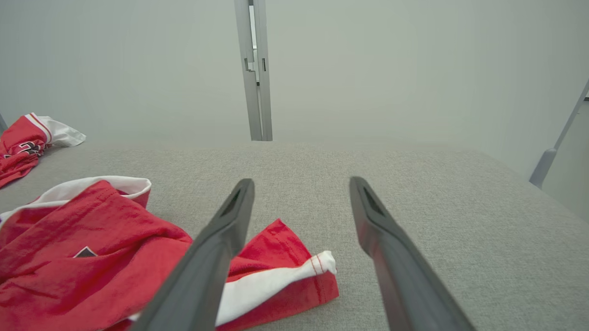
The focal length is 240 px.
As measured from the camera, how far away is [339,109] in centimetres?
75.4

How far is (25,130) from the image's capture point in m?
0.443

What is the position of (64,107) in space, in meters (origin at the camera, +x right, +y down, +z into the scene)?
(-0.818, -0.207, 0.816)

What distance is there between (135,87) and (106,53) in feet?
0.405

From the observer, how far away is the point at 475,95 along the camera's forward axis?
703mm

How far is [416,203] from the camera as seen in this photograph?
311 mm

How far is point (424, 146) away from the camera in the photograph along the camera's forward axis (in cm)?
48.1

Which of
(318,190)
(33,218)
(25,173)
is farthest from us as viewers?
(25,173)

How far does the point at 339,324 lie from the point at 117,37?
913 mm

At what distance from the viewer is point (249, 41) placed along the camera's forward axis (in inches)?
26.74

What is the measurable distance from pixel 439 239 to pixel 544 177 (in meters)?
0.890

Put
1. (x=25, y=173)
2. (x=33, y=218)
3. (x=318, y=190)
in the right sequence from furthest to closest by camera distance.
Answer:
(x=25, y=173) → (x=318, y=190) → (x=33, y=218)

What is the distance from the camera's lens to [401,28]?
2.088 ft

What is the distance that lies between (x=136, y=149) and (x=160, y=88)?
15.15 inches

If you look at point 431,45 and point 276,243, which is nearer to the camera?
point 276,243

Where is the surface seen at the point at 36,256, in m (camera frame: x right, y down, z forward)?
(-0.207, 0.073, 0.181)

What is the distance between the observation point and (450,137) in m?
0.768

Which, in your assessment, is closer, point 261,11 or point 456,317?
point 456,317

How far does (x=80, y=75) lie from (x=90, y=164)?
0.565 meters

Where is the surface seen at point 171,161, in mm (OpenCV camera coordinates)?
(-211, -7, 409)

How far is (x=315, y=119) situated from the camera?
774mm

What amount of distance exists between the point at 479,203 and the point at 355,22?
0.548m
